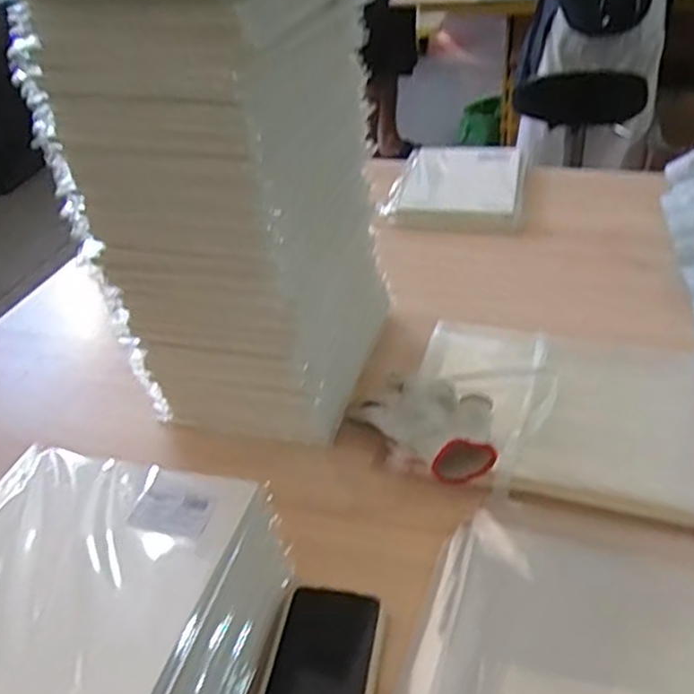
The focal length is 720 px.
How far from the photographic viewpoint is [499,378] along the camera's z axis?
0.787 meters

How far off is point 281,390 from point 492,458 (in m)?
0.214

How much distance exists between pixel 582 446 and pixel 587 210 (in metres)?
0.599

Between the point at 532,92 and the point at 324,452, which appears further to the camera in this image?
the point at 532,92

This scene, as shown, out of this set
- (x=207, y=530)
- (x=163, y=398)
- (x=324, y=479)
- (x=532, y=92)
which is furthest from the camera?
(x=532, y=92)

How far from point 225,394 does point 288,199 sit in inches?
9.47

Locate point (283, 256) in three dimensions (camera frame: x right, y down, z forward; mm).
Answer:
(-56, -80, 633)

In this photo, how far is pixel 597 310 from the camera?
101.9cm

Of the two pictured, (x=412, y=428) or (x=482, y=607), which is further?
(x=412, y=428)

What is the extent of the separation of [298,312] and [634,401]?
0.368 metres

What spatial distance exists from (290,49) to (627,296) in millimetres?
666

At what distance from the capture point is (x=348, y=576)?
62.0 cm

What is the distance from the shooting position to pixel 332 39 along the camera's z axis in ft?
2.178

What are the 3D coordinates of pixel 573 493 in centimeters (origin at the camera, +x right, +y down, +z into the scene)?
(21.1, 13.6, 67.9)

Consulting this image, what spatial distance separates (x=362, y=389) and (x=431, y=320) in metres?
0.178

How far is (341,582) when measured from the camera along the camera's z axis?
61.2cm

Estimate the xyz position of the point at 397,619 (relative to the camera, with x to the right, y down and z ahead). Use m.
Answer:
(0.041, 0.223, 0.598)

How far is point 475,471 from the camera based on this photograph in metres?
0.677

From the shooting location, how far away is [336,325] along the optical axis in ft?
2.578

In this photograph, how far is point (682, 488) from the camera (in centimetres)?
66.8

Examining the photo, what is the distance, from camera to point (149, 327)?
0.745 metres

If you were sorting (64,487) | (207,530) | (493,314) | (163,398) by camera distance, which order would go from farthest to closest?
(493,314), (163,398), (64,487), (207,530)

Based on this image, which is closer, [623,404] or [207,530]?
[207,530]
